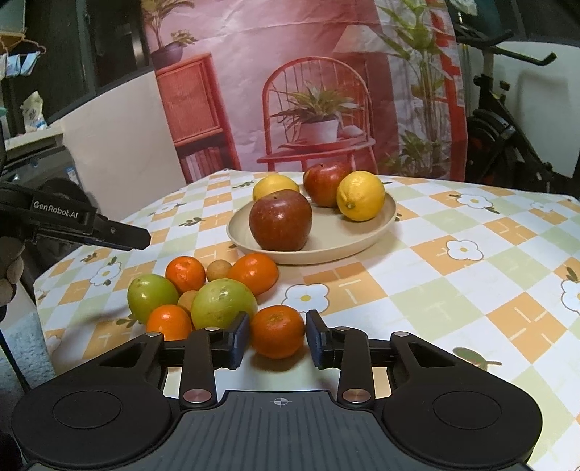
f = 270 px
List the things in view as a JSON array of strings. ["black gripper", "orange fruits", "green fruits", "small brown round items", "plate", "red fruits", "yellow fruits", "checkered tablecloth with flowers", "second robot arm", "backdrop with a red chair and plants", "exercise bike"]
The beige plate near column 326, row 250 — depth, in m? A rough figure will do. 0.22 m
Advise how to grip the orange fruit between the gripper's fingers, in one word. Gently
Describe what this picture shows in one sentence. A black robot gripper is at an orange fruit on a checkered, flower-patterned tablecloth, with more fruit nearby and a plate of fruit behind it.
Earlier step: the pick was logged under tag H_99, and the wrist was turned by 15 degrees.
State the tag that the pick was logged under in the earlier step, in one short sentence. The pick was logged under tag H_99.
